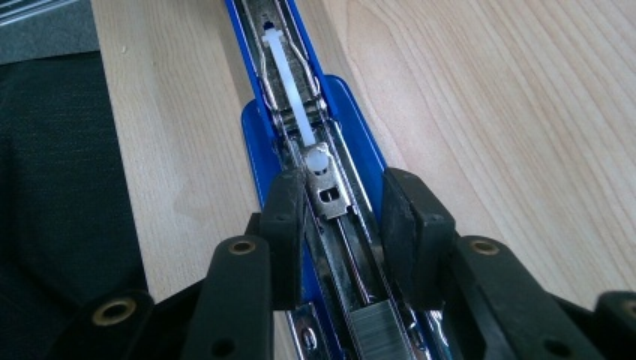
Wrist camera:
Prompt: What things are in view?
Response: Open blue stapler, staples, black gripper fingers, wood-grain table, dark fabric

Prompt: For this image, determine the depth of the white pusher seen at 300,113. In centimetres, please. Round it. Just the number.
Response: 11

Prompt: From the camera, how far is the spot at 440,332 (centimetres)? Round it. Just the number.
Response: 9

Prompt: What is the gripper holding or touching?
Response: The gripper's fingers are on either side of the open blue stapler, but it isn't clear whether they are touching it.

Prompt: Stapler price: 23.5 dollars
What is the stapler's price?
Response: The stapler's price is 23.5 dollars.

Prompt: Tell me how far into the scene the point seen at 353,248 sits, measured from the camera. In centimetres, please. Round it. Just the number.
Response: 10

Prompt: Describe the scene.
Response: An opened blue stapler with shiny metal inner parts and a white plastic strip lies on a light wood-grain surface. Black gripper fingers reach in from the bottom on both sides of it. Dark fabric is visible at the left.

